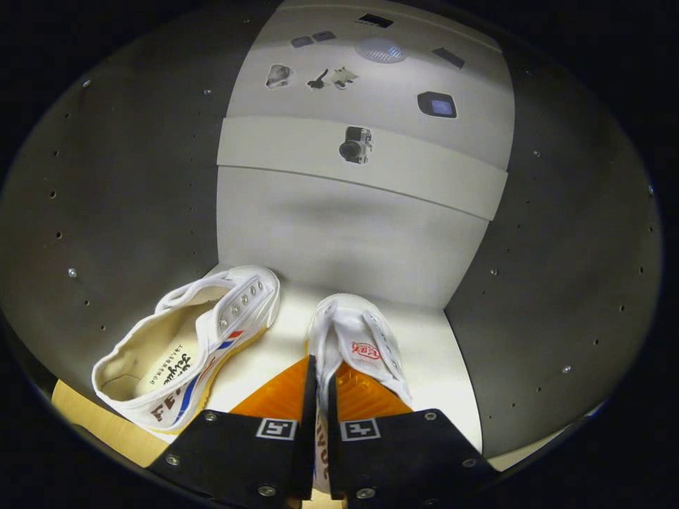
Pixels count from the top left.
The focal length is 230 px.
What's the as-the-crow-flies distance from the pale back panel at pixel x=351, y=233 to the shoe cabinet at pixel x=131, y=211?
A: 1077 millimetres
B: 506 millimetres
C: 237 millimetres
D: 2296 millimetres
C: 237 millimetres
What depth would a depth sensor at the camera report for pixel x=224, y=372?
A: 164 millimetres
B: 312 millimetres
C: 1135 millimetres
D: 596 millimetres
A: 164 millimetres
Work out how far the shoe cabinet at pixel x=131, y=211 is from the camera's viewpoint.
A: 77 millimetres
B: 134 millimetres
B: 134 millimetres
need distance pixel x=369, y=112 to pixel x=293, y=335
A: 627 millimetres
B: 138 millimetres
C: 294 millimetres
C: 294 millimetres
